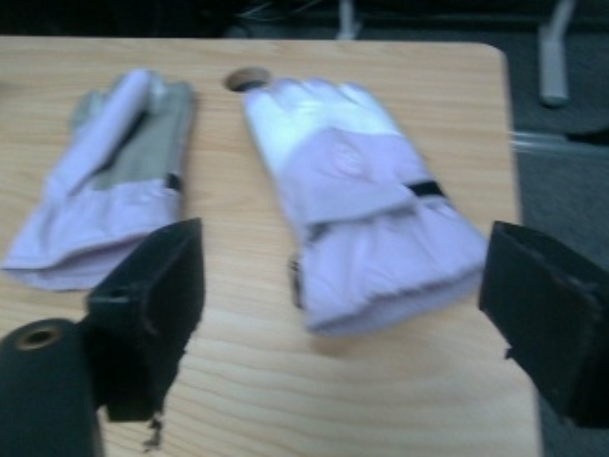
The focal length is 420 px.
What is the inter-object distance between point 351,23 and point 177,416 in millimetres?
1725

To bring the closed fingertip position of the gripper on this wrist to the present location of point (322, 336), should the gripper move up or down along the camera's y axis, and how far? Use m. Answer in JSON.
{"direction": "down", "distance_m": 0.056}

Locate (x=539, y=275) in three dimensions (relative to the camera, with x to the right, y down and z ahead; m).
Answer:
(0.044, 0.009, 0.077)

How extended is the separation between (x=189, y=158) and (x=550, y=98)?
1361mm

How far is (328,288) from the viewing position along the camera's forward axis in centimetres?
22.9

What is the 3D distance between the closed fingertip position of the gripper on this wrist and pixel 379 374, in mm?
136

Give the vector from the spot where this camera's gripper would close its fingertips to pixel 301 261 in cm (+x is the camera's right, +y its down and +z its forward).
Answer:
(-1.0, 1.4, 13.7)

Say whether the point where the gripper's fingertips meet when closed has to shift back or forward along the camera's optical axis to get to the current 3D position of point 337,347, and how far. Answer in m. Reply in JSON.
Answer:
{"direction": "forward", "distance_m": 0.123}

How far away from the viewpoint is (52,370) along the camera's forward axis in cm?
5.4

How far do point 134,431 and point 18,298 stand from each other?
0.139 m

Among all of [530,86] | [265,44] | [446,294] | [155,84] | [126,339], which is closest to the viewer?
[126,339]

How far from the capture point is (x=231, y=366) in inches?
9.26

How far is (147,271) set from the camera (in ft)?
0.235

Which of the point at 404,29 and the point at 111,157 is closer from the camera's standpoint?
the point at 111,157

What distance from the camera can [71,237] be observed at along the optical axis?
27.0 centimetres

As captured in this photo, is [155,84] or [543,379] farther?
[155,84]

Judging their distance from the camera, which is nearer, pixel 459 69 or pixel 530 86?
pixel 459 69

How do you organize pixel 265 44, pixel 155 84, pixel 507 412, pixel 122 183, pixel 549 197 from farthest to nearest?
pixel 549 197 > pixel 265 44 > pixel 155 84 > pixel 122 183 > pixel 507 412

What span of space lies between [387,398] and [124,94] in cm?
30.7

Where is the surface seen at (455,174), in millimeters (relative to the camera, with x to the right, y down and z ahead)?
(115, -41, 314)

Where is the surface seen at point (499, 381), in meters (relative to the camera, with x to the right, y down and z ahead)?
(0.102, 0.080, 0.215)

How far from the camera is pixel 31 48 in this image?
0.535 m

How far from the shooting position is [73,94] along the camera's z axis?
44.8 cm

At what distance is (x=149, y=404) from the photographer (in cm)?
6.9

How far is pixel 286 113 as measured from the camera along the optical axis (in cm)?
32.0

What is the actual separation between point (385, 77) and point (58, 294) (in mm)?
340

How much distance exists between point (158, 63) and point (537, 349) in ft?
1.626
